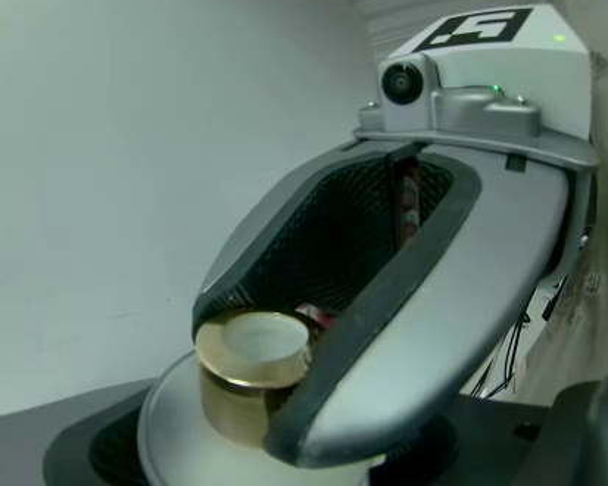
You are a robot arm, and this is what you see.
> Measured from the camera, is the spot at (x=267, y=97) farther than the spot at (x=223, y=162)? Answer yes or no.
Yes.
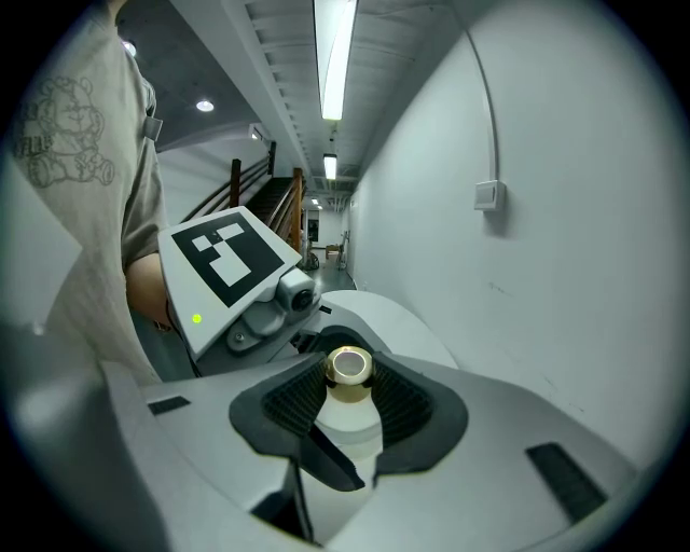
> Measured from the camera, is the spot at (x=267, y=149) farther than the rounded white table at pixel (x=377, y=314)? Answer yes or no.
Yes.
